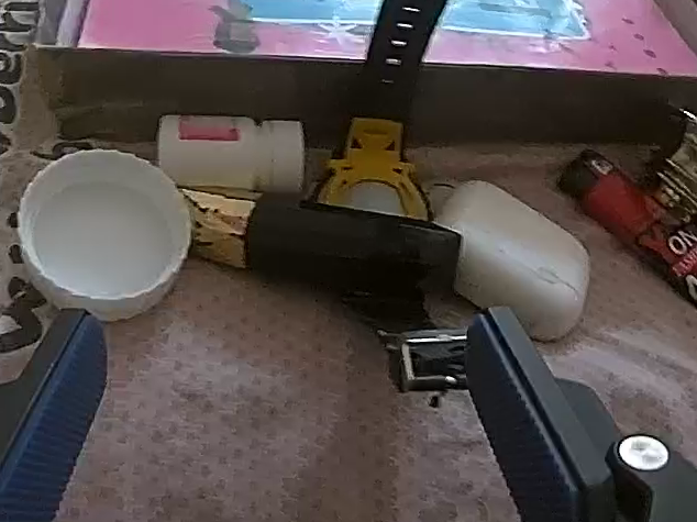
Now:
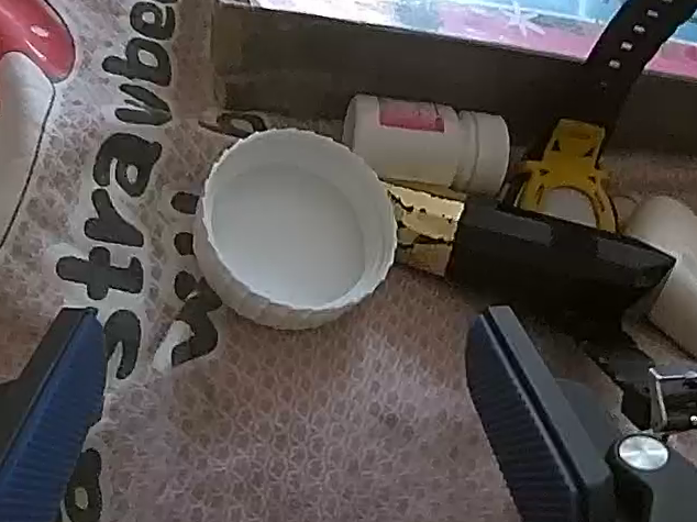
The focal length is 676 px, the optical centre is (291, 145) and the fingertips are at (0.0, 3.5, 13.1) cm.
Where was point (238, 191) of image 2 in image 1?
[57, 206]
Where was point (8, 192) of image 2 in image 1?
out of view
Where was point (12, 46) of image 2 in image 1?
out of view
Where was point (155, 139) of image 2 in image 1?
out of view
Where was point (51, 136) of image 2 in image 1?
out of view
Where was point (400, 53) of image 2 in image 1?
[206, 75]
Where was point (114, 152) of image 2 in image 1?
out of view
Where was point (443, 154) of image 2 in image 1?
[241, 160]
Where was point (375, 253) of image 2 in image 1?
[176, 250]
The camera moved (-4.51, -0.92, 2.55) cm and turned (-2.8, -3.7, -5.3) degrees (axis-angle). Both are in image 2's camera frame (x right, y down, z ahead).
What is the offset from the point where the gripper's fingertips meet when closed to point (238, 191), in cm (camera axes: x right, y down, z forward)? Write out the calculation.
Same point in image 1: (57, 206)
Lens distortion: too large to triangulate
Estimated depth ~ 16.6 cm
Right of the camera = (x - centre x) * depth / focal length = (238 - 291) * 16.6 / 676 = -1.3 cm
Down from the camera = (y - centre y) * depth / focal length = (191 - 145) * 16.6 / 676 = 1.1 cm
Offset = (right, down, depth) - fingertips = (-1.3, 1.1, 16.6) - (0.0, 3.5, 13.1) = (-1.3, -2.4, 3.5) cm
Would the fingertips close on that exact spot? no
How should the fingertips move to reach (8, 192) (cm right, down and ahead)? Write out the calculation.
Same point in image 1: out of view, so can't triangulate
Estimated depth ~ 16.2 cm
Right of the camera ~ -7.2 cm
Down from the camera ~ 1.2 cm
Offset = (right, down, depth) - fingertips = (-7.2, 1.2, 16.2) - (0.0, 3.5, 13.1) = (-7.2, -2.3, 3.1) cm
Would the fingertips close on that exact spot? no
